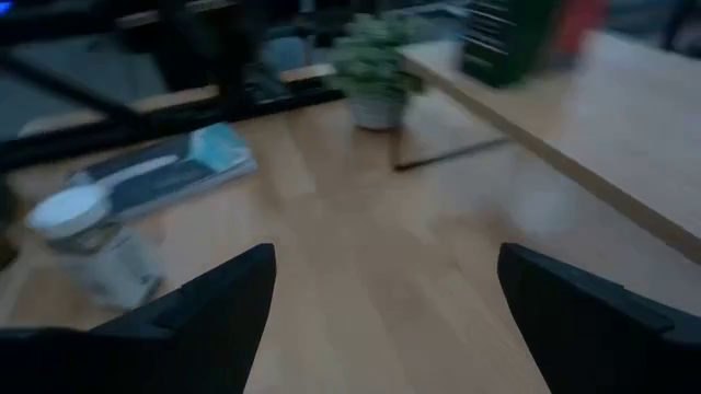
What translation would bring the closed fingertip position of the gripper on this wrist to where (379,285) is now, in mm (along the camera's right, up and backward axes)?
(13, -58, -204)

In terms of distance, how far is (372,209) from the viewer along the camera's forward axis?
0.391 metres

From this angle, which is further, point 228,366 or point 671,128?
point 671,128

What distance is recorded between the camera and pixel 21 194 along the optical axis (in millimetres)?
458

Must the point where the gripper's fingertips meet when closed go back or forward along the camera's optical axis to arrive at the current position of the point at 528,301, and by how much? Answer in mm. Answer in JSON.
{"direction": "back", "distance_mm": 19}

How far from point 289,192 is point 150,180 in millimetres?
183

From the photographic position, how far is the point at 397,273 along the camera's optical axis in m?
0.321

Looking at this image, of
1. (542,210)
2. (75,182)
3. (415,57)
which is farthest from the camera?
(75,182)

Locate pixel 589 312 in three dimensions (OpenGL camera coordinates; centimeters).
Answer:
(4.7, -2.3, -7.0)

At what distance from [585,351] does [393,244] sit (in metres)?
0.278

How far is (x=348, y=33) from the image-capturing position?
516mm

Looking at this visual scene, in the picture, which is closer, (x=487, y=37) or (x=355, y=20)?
(x=487, y=37)

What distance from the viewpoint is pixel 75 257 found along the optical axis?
0.258 meters

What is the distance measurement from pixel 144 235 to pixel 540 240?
16.12 inches

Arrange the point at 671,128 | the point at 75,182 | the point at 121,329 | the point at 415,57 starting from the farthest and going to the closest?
the point at 75,182 → the point at 415,57 → the point at 671,128 → the point at 121,329

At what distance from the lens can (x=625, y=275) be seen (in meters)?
0.305

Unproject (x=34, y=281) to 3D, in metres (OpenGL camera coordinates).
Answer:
(-0.310, -0.081, -0.341)

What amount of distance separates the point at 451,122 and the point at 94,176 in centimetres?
50.1

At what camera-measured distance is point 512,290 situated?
98 millimetres

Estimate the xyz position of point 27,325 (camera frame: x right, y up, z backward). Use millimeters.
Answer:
(-281, -110, -303)

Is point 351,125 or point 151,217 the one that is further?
point 351,125

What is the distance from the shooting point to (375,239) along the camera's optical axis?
35.6 centimetres

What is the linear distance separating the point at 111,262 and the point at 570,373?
1.000ft

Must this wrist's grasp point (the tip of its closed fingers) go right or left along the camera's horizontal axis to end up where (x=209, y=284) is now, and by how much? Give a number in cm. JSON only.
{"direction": "left", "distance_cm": 4.1}

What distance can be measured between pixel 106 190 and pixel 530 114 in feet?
1.539

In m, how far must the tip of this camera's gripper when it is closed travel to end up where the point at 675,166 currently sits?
0.178

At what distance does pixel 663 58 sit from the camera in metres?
0.294
